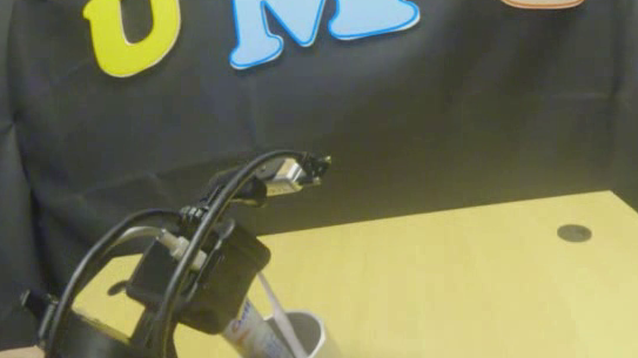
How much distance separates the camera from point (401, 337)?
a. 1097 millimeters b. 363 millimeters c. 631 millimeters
b.
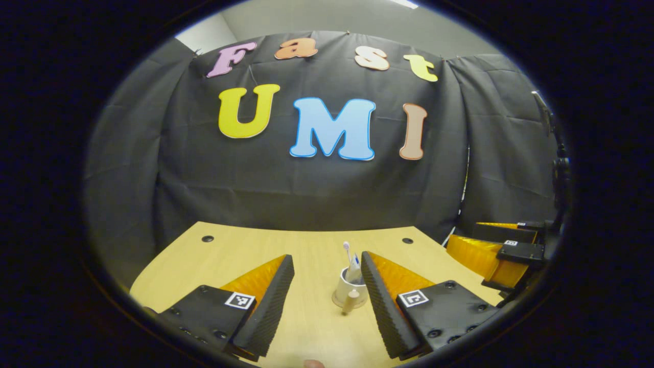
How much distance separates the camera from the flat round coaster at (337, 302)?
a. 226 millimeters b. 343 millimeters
b.
